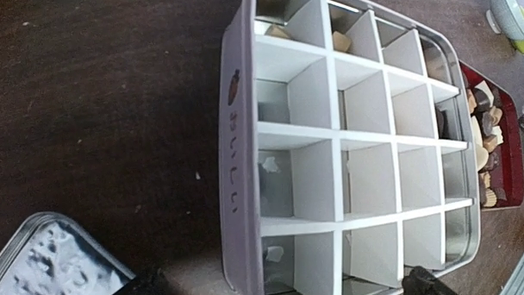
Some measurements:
Question: If a ripple spread out evenly in all directions from the camera, which object would it pass second, the white fragment @ x=271, y=166 or the chocolate @ x=483, y=101?
Answer: The chocolate.

Question: In a re-render with exponential distance fog, which would show stronger contrast, the chocolate @ x=483, y=101 or the white fragment @ x=271, y=166?
Answer: The white fragment.

Question: If this photo were turned upside down, would the white fragment @ x=271, y=166 show up to the left or right of the chocolate @ x=483, y=101?
Answer: Right.

Question: Pick the item nearer the photo's left edge: the white fragment @ x=271, y=166 or the chocolate @ x=483, y=101?
Answer: The white fragment.

